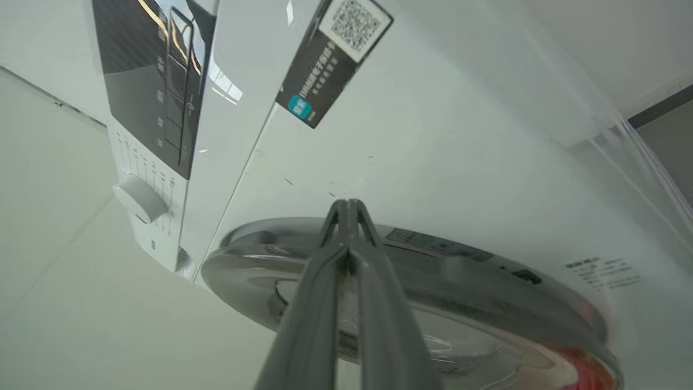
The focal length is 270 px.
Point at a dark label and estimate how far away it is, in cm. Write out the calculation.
Pixel: (332, 59)
Opposite edges: (305, 37), (354, 73)
Apparent span = sqrt((354 - 305)^2 + (73 - 37)^2) = 61 px
Real span: about 3.0 cm
Depth = focal length * real span / apparent span = 270 * 3.0 / 61 = 13.3 cm
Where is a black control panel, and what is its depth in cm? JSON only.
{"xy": [157, 76], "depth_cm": 18.9}
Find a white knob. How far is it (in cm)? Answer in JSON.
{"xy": [139, 199], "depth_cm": 29.5}
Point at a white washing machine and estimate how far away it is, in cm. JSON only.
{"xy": [433, 152], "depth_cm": 15.2}
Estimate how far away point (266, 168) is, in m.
0.21
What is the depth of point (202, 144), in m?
0.22
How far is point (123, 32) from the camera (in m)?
0.18
